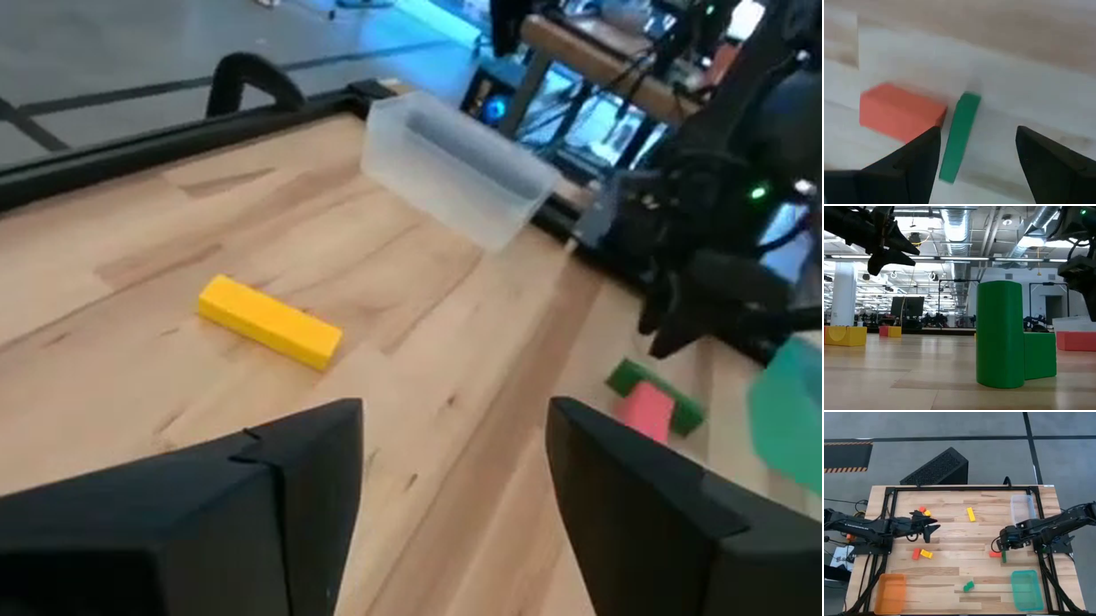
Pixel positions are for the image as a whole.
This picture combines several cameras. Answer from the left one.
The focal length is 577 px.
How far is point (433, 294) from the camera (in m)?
0.48
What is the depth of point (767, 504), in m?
0.07
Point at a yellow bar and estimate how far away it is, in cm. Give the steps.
Position in the image: (270, 320)
Opposite edges: (202, 291), (336, 353)
Span in the image = sqrt((336 - 202)**2 + (353 - 291)**2) = 148 px
Actual span ~ 9.2 cm
Distance from the camera = focal length * actual span / span in the image = 577 * 9.2 / 148 = 35.9 cm
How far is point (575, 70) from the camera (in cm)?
169.6
